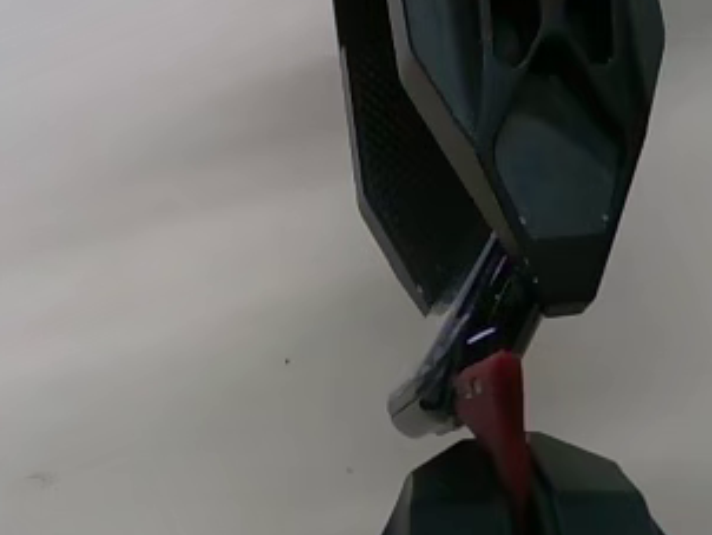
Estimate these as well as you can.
**how far away is the dark red strap at column 498, row 404 from the camera in this shot
Use a full sentence.**
The range from the camera to the dark red strap at column 498, row 404 is 81 millimeters.

**how far away is the spot at column 519, row 288 from the camera in this shot
Use a full sentence.**
The range from the camera to the spot at column 519, row 288 is 98 millimeters.

**how far away is the spot at column 114, row 366 from the camera in this shot
Use a full sentence.**
The range from the camera to the spot at column 114, row 366 is 227 millimeters.

**how far away is the spot at column 621, row 10 from the camera in this shot
Use a full sentence.**
The range from the camera to the spot at column 621, row 10 is 94 millimeters.

**how far away is the spot at column 637, row 142 from the camera in this shot
Use a full sentence.**
The range from the camera to the spot at column 637, row 142 is 94 millimeters.

**how far away is the spot at column 510, row 293 from the camera in this shot
Use a full sentence.**
The range from the camera to the spot at column 510, row 293 is 98 millimeters.

**Does the camera see the spot at column 185, row 288 from a shorter distance than the spot at column 133, row 526? Return a boolean.**
False

**distance the dark red strap at column 498, row 404 and the spot at column 185, row 288
Use a full sentence.**
The distance of the dark red strap at column 498, row 404 from the spot at column 185, row 288 is about 164 millimeters.

